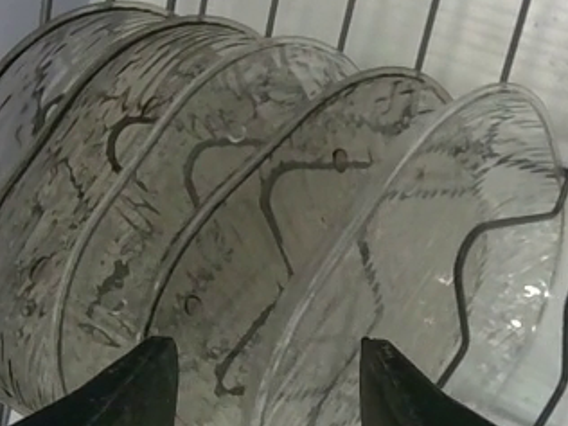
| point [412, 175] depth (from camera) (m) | 0.18 |
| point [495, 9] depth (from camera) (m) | 0.26 |
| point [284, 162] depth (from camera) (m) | 0.19 |
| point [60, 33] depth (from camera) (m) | 0.22 |
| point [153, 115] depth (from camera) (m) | 0.20 |
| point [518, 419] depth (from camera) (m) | 0.27 |
